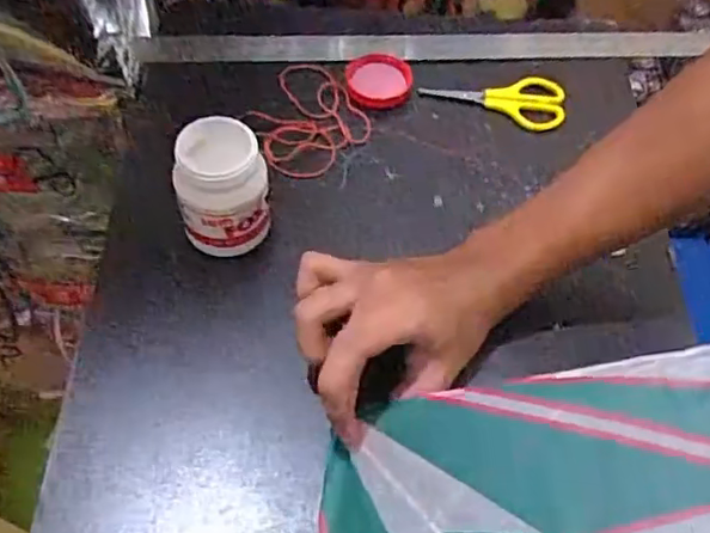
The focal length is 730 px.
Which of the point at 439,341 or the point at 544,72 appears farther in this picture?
the point at 544,72

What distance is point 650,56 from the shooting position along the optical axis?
0.607 m

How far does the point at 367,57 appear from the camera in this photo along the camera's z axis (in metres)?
0.594

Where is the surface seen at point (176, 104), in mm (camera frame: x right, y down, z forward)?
(-157, -143, 642)

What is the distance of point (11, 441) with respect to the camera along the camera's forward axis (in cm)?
105.1

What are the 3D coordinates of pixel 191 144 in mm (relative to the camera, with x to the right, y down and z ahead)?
(-103, -78, 461)

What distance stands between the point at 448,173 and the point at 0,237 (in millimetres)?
482

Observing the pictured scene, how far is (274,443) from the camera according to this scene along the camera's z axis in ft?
1.418

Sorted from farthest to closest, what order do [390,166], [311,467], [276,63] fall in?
[276,63], [390,166], [311,467]

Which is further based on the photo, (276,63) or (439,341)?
(276,63)

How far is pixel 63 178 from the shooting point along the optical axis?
0.677 m

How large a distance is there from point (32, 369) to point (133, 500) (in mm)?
651

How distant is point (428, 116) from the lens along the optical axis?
0.576 meters

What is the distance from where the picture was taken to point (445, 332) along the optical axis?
0.408m

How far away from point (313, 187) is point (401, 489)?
240mm

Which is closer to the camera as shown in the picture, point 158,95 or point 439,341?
point 439,341

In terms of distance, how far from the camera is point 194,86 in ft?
2.067

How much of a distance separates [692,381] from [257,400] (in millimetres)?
243

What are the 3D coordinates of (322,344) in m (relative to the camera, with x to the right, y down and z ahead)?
(-0.018, 0.044, 0.410)

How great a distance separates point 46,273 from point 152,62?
12.05 inches

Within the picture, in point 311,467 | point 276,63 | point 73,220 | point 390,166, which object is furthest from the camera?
point 73,220

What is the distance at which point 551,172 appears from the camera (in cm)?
53.9
